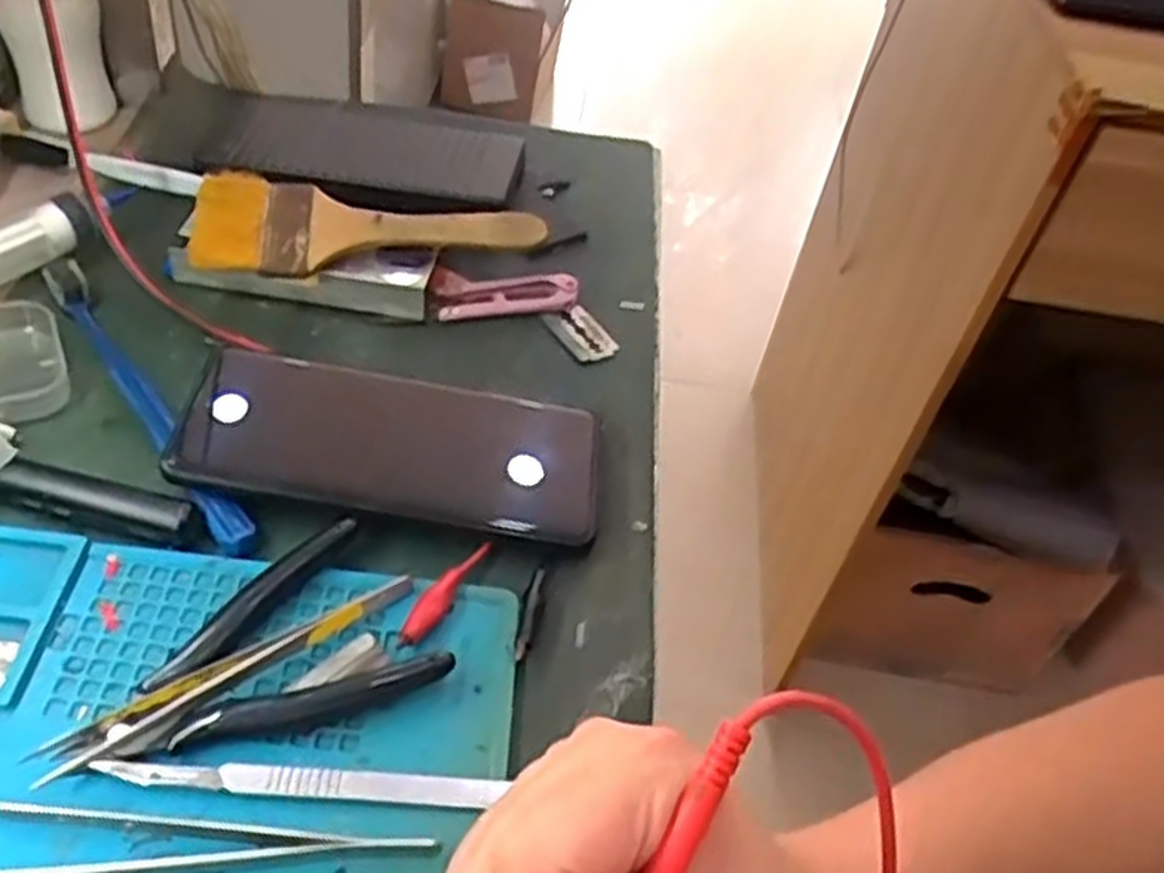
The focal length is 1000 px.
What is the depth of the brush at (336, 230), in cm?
47.6
